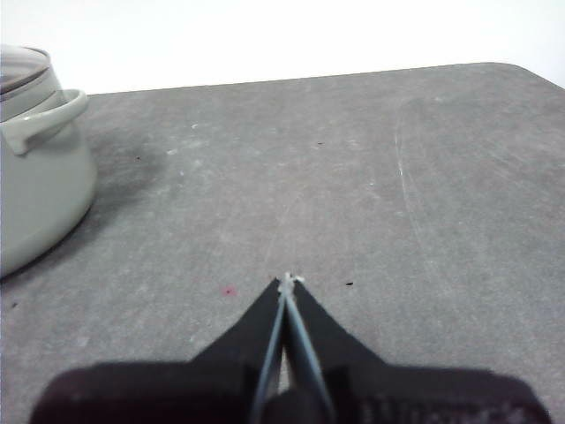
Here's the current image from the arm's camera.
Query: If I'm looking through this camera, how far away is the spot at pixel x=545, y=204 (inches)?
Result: about 13.9 inches
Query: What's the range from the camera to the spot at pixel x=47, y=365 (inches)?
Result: about 9.9 inches
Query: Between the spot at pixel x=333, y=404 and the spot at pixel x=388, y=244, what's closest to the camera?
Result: the spot at pixel x=333, y=404
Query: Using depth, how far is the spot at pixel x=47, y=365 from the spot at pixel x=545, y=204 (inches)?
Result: about 16.0 inches
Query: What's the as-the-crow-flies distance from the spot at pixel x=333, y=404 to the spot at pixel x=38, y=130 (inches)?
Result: about 11.6 inches
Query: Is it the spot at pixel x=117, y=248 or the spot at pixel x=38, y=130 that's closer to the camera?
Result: the spot at pixel x=38, y=130
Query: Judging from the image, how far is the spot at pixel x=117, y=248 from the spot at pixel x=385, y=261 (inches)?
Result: about 8.9 inches
